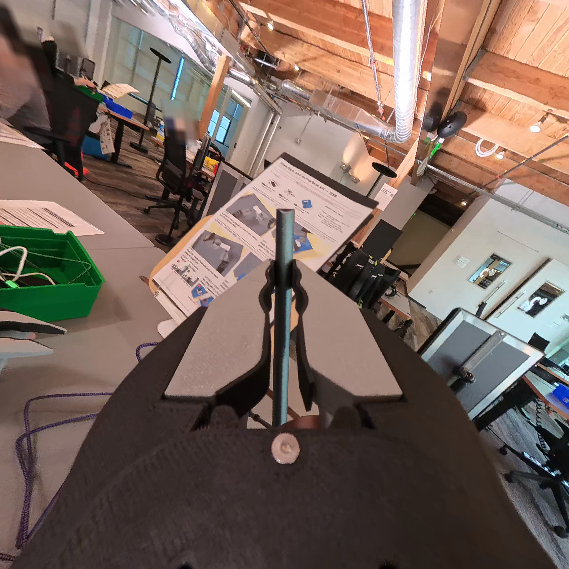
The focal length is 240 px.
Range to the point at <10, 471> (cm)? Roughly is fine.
30 centimeters
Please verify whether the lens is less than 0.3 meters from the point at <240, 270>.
no
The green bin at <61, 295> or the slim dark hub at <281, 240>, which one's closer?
the slim dark hub
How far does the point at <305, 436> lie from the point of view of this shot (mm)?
52 millimeters
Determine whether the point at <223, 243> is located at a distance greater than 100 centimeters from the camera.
no
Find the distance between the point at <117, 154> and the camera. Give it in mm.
3861 millimeters
